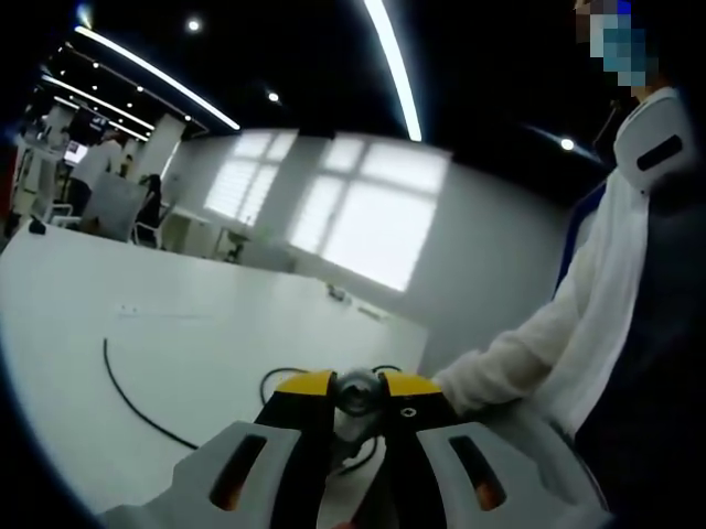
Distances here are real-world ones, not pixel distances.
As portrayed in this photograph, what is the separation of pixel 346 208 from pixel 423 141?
4.223 feet

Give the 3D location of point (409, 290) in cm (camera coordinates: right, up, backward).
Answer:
(57.0, -25.6, -243.3)

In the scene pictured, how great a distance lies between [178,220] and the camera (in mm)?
2384

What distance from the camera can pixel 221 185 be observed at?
347.9 cm

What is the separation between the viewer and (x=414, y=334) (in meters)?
1.488

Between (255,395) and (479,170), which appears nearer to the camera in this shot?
(255,395)

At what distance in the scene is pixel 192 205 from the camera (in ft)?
12.126

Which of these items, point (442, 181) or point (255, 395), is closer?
point (255, 395)

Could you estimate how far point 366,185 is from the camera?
2.682m

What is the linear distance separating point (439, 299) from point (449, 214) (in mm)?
923

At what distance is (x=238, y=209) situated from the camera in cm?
327.2

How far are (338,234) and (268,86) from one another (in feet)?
7.254

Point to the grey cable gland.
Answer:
(355, 390)

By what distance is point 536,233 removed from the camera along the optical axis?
2.023 meters

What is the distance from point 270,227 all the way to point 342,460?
3156mm

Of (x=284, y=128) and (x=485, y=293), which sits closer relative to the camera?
(x=485, y=293)

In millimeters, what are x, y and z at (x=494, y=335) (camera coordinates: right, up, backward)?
(1469, -735, -2090)

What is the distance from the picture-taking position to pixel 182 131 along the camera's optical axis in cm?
361.2
